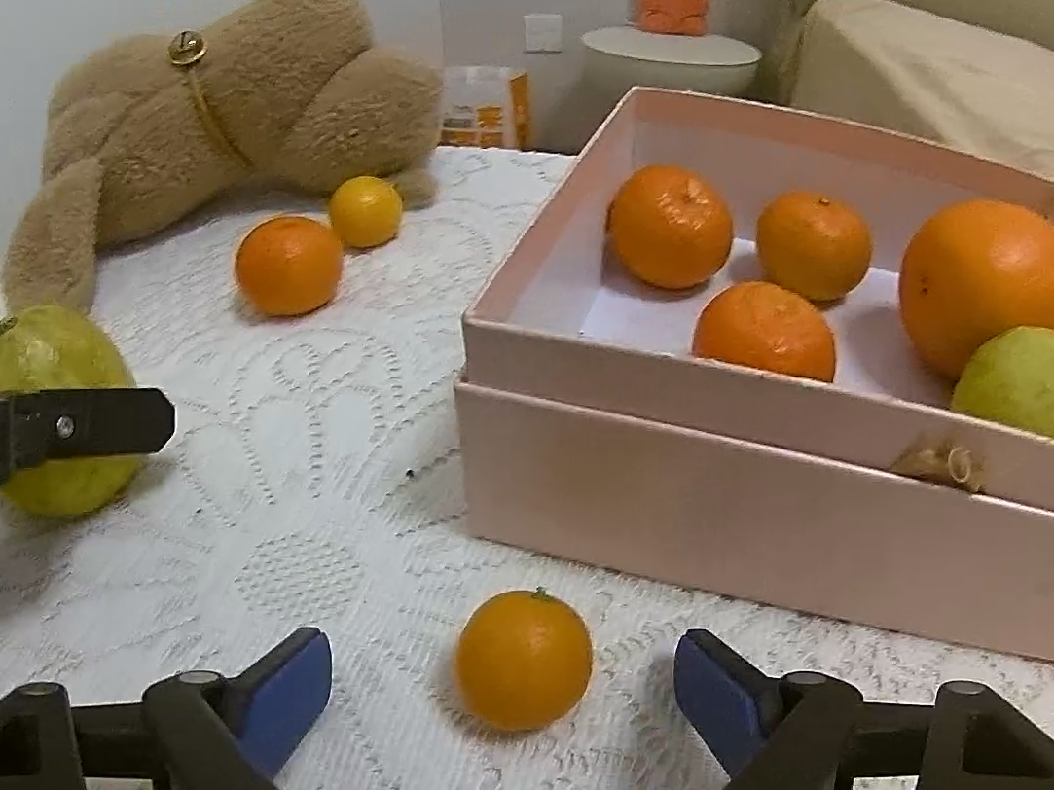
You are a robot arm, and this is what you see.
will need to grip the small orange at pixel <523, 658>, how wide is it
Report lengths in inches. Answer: approximately 1.1 inches
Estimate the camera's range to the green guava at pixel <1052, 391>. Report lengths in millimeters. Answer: approximately 149 millimeters
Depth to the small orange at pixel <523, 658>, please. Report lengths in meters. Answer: approximately 0.138 meters
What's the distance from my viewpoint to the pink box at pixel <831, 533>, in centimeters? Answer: approximately 14.7 centimeters
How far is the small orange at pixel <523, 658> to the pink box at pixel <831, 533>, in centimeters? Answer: approximately 7.2 centimeters
